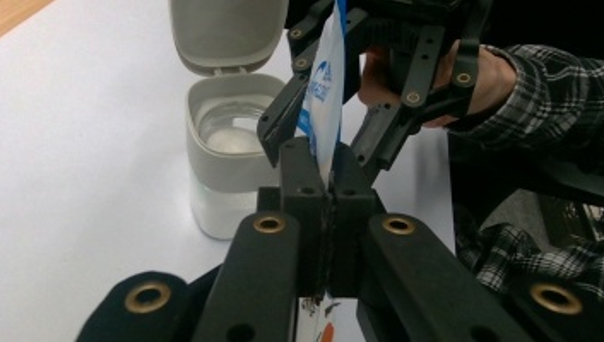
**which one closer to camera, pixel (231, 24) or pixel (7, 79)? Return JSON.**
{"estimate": "pixel (231, 24)"}

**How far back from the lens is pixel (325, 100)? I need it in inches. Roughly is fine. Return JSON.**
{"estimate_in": 4}

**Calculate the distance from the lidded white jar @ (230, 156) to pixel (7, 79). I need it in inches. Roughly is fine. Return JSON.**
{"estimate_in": 12}

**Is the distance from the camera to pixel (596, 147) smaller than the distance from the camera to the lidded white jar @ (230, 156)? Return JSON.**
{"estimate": false}

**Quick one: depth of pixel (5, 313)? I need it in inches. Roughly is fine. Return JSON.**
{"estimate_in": 9}

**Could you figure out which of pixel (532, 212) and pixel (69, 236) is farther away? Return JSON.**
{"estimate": "pixel (532, 212)"}

